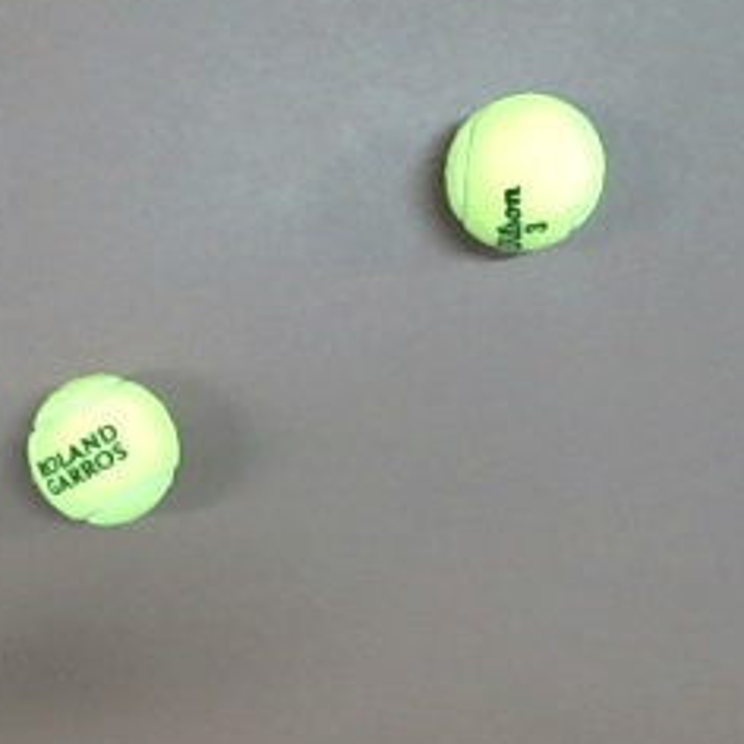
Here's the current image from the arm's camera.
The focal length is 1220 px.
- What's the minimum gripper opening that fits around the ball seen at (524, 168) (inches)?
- Close to 2.7 inches.
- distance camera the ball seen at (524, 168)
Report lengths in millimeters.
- About 514 millimeters from the camera.
